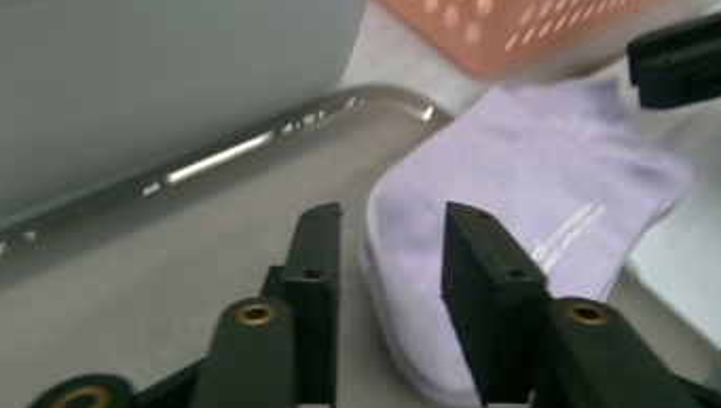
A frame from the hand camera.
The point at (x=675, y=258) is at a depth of 0.197 m.
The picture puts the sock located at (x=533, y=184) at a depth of 0.191 m.
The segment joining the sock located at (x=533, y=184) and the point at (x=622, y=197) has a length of 0.039 m.
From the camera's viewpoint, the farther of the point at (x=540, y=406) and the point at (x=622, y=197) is the point at (x=622, y=197).
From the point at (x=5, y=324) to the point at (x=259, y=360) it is 0.112 m.
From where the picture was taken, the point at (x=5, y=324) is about 0.126 m away.
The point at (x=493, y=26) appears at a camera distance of 0.223 m.
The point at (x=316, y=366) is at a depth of 0.077 m.
